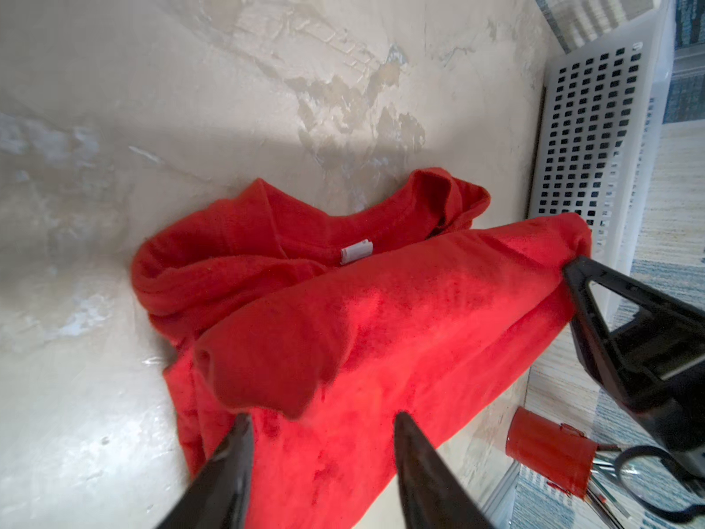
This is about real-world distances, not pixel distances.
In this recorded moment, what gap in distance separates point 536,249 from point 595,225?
23.5 centimetres

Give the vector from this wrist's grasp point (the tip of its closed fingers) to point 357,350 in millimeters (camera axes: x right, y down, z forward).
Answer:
(12, -14, 34)

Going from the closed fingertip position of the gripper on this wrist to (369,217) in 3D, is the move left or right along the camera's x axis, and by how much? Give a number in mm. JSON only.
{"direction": "right", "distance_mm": 21}

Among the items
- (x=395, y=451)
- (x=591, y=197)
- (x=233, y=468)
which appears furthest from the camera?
(x=591, y=197)

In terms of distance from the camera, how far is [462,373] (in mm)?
219

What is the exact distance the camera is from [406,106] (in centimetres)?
22.6

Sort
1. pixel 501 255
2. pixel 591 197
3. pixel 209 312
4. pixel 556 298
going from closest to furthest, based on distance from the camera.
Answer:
pixel 209 312, pixel 501 255, pixel 556 298, pixel 591 197

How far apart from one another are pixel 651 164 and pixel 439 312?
0.597 meters

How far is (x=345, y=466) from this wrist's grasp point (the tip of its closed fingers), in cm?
10.6

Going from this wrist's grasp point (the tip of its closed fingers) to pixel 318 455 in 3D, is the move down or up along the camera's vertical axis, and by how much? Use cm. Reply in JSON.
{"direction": "down", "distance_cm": 4.8}

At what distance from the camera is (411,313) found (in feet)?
0.481

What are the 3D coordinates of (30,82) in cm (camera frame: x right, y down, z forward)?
(-10.7, -5.6, 8.6)

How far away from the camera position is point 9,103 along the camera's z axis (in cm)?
8.3

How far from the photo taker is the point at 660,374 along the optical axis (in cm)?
19.4

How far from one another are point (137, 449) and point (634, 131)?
1.653ft

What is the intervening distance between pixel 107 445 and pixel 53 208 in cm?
9.5

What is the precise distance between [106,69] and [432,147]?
0.226 m

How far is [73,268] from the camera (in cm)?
10.2

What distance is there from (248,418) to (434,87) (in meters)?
0.260

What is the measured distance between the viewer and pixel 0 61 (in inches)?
3.17

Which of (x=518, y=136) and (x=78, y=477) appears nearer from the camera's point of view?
(x=78, y=477)

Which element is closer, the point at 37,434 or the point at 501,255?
the point at 37,434

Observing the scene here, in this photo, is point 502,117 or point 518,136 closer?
point 502,117

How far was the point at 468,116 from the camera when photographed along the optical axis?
29.4 centimetres

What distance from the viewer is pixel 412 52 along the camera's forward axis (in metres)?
0.221

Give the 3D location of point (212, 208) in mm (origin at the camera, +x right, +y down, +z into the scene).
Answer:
(-65, -24, 129)

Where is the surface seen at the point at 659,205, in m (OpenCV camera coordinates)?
(0.515, -0.095, 0.552)
